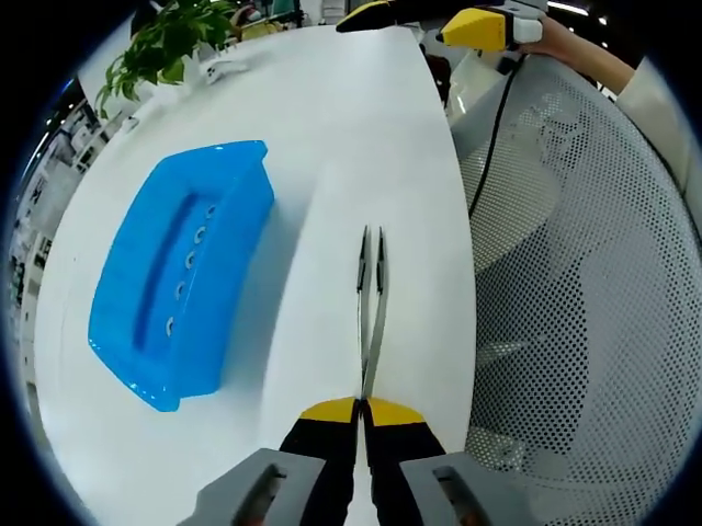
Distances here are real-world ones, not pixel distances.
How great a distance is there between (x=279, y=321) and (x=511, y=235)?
188 millimetres

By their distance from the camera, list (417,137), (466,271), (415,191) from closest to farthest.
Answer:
1. (466,271)
2. (415,191)
3. (417,137)

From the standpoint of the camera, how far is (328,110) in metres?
0.214

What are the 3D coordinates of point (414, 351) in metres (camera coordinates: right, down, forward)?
(0.030, 0.039, 0.132)

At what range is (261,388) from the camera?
0.399 ft

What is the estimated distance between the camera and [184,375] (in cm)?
8.4

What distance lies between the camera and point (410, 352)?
13.2cm

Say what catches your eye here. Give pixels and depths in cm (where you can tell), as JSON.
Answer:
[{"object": "mesh chair", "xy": [570, 275]}, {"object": "container", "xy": [181, 264], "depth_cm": 14.3}]

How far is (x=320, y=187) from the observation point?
17.0 centimetres

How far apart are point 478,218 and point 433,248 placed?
72 millimetres

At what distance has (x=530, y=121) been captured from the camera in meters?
0.137

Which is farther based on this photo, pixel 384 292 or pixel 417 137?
pixel 417 137

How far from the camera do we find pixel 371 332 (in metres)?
0.135

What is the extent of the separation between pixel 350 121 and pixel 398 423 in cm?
26.7

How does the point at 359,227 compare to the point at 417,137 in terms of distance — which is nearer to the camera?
the point at 359,227

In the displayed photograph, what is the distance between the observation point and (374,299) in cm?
14.2

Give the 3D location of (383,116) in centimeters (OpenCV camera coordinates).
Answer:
(2.1, -19.1, 21.0)
